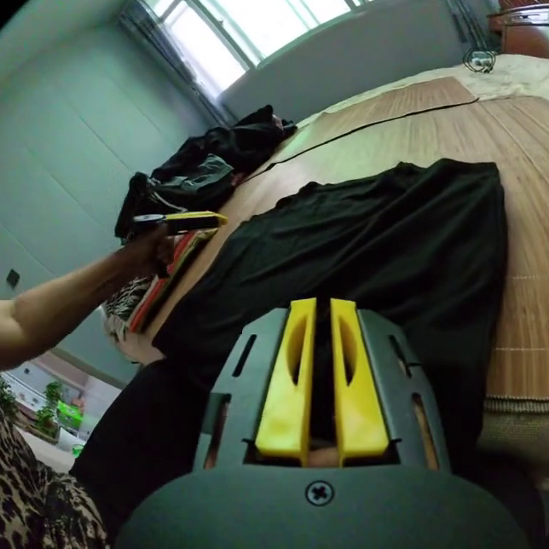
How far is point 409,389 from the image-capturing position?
6.2 centimetres

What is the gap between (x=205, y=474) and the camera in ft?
0.145

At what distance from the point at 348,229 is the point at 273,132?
3.774 feet

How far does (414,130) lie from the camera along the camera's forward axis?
456mm

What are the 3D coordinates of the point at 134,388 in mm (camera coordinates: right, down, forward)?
(-284, 203, 394)

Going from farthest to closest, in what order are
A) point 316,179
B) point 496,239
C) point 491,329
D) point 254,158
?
point 254,158 → point 316,179 → point 496,239 → point 491,329

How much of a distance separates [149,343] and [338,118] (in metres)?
1.145

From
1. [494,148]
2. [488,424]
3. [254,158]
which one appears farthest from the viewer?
[254,158]

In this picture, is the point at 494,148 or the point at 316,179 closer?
the point at 494,148

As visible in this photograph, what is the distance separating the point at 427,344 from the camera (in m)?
0.147

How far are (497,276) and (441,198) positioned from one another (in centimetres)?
14.1

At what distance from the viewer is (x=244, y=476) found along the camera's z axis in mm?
43

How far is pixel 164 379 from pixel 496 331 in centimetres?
51.0

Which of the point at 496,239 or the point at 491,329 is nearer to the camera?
the point at 491,329

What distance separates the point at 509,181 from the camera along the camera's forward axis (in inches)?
7.83

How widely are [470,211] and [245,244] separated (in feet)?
1.312

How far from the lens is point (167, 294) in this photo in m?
0.693

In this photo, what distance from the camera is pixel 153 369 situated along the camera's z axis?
0.436 metres

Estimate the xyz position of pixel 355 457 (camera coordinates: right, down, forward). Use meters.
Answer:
(0.020, 0.050, 0.050)

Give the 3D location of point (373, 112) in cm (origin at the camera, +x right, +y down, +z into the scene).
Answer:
(33.3, -63.0, 74.7)

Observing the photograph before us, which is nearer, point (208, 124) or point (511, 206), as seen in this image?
point (511, 206)

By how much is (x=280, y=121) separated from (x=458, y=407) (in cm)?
150.3

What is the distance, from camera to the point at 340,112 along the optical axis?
1.078 m
